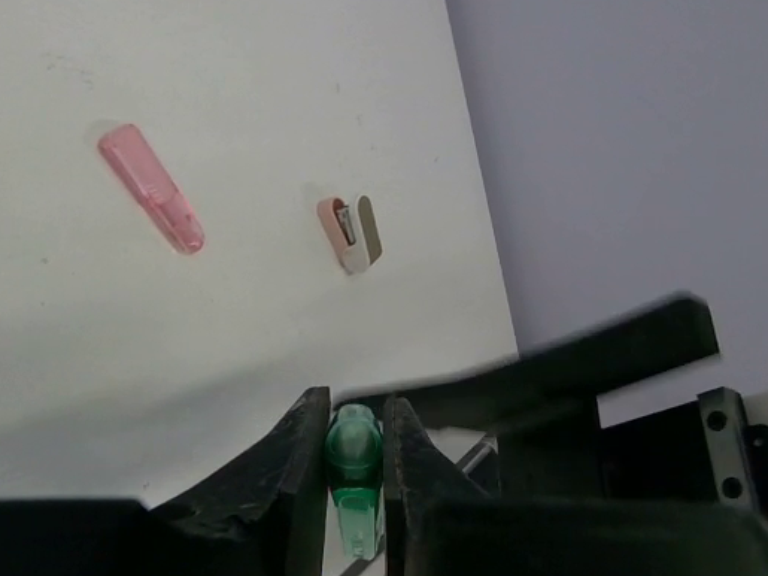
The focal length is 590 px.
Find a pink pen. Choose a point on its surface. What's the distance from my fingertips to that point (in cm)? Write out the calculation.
Where the fingertips would meet: at (356, 406), depth ≈ 14.9 cm
Pink pen: at (123, 145), depth ≈ 34.0 cm
Ahead = object depth − fingertip depth = 34.0 − 14.9 = 19.1 cm
Right of the fingertips ≈ -14.4 cm
Down from the fingertips ≈ -13.1 cm
Straight-line distance = √(ahead² + right² + down²) = √(19.1² + (-14.4)² + (-13.1)²) = 27.3 cm
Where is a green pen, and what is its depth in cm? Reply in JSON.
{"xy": [355, 440], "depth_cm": 11.6}
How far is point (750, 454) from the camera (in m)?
0.170
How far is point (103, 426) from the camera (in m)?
0.323
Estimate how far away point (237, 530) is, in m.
0.061
